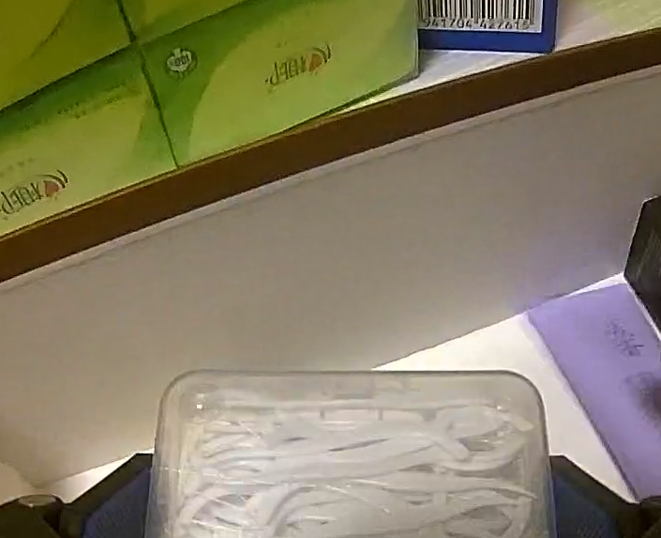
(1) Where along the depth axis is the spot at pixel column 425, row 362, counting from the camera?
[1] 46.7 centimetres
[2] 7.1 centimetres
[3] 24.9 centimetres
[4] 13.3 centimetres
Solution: 3
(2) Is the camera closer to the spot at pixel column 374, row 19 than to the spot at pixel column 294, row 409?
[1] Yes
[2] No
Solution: 2
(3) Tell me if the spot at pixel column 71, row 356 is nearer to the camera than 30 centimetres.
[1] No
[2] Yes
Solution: 2
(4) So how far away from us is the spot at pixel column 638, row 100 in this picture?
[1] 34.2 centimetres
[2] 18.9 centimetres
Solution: 2
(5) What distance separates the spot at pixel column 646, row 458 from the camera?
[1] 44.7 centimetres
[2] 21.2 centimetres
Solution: 2
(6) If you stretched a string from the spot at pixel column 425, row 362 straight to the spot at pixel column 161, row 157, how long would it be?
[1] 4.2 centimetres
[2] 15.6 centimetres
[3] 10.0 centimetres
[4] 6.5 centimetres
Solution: 2
